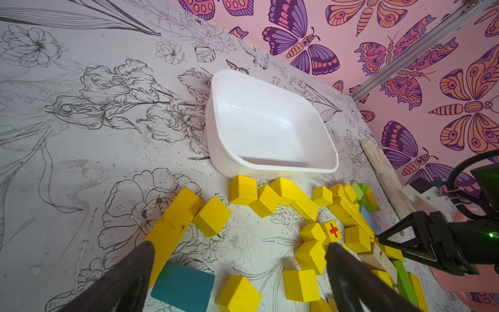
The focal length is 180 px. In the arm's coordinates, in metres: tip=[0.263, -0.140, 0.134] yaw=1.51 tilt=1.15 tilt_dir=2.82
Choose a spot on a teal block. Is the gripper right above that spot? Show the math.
Teal block: at (182, 288)
Spot straight below the gripper: (187, 266)
Offset right in the picture ~ -0.002 m
Offset up in the picture ~ -0.016 m
Picture right, in the arm's axes = (cos(yaw), sin(yaw)) = (cos(1.51), sin(1.51)) = (0.061, 0.998)
Picture up, in the arm's axes = (-sin(yaw), cos(yaw)) = (-0.998, 0.061)
Move = offset right * picture right + offset up * picture up = -0.002 * (0.061, 0.998) + (-0.016) * (-0.998, 0.061) = (0.016, -0.003) m
Target = tip + move = (0.263, -0.140) + (0.016, -0.003) = (0.279, -0.143) m
Distance to move = sqrt(0.016**2 + (-0.003)**2) = 0.016 m
Lined up (within 0.02 m)? 0.016 < 0.02, so yes
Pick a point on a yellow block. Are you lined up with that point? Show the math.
Yellow block: at (170, 226)
Spot straight below the gripper: (187, 266)
Offset right in the picture ~ -0.022 m
Offset up in the picture ~ 0.034 m
Picture right, in the arm's axes = (cos(yaw), sin(yaw)) = (cos(1.51), sin(1.51)) = (0.061, 0.998)
Picture up, in the arm's axes = (-sin(yaw), cos(yaw)) = (-0.998, 0.061)
Move = offset right * picture right + offset up * picture up = -0.022 * (0.061, 0.998) + 0.034 * (-0.998, 0.061) = (-0.035, -0.020) m
Target = tip + move = (0.263, -0.140) + (-0.035, -0.020) = (0.228, -0.160) m
Distance to move = sqrt((-0.035)**2 + (-0.020)**2) = 0.040 m
Lined up (within 0.02 m)? 0.040 >= 0.02, so no
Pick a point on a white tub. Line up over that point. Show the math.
White tub: at (267, 135)
Spot straight below the gripper: (187, 266)
Offset right in the picture ~ 0.127 m
Offset up in the picture ~ 0.214 m
Picture right, in the arm's axes = (cos(yaw), sin(yaw)) = (cos(1.51), sin(1.51)) = (0.061, 0.998)
Picture up, in the arm's axes = (-sin(yaw), cos(yaw)) = (-0.998, 0.061)
Move = offset right * picture right + offset up * picture up = 0.127 * (0.061, 0.998) + 0.214 * (-0.998, 0.061) = (-0.206, 0.140) m
Target = tip + move = (0.263, -0.140) + (-0.206, 0.140) = (0.057, 0.000) m
Distance to move = sqrt((-0.206)**2 + 0.140**2) = 0.249 m
Lined up before the move (within 0.02 m)? 0.249 >= 0.02, so no
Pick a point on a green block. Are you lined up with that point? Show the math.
Green block: at (404, 286)
Spot straight below the gripper: (187, 266)
Offset right in the picture ~ 0.381 m
Offset up in the picture ~ -0.018 m
Picture right, in the arm's axes = (cos(yaw), sin(yaw)) = (cos(1.51), sin(1.51)) = (0.061, 0.998)
Picture up, in the arm's axes = (-sin(yaw), cos(yaw)) = (-0.998, 0.061)
Move = offset right * picture right + offset up * picture up = 0.381 * (0.061, 0.998) + (-0.018) * (-0.998, 0.061) = (0.041, 0.379) m
Target = tip + move = (0.263, -0.140) + (0.041, 0.379) = (0.304, 0.239) m
Distance to move = sqrt(0.041**2 + 0.379**2) = 0.381 m
Lined up (within 0.02 m)? 0.381 >= 0.02, so no
